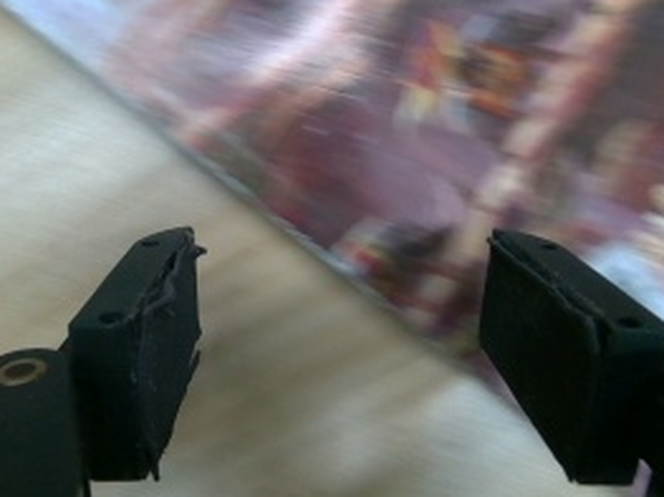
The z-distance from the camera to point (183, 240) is 96 mm.
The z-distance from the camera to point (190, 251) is 101 mm.
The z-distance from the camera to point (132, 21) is 114 mm.
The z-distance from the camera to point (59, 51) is 112 mm.
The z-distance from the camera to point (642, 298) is 122 mm.
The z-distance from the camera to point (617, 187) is 123 mm.
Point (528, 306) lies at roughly 85 mm from the camera.
